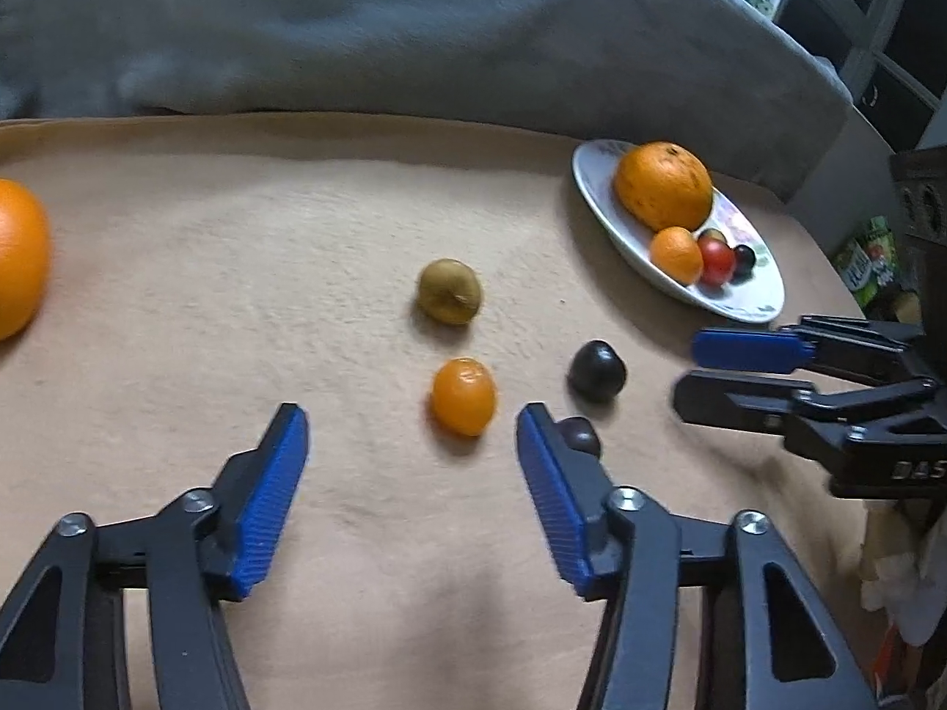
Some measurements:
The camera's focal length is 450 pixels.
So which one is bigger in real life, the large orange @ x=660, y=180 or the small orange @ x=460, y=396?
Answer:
large orange
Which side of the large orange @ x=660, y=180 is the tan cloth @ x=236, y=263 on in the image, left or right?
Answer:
left
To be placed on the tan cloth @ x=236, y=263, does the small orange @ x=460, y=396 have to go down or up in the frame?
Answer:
up
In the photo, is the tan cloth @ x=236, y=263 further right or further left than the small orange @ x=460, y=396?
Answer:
left
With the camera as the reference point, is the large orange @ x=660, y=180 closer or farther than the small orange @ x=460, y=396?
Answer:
farther
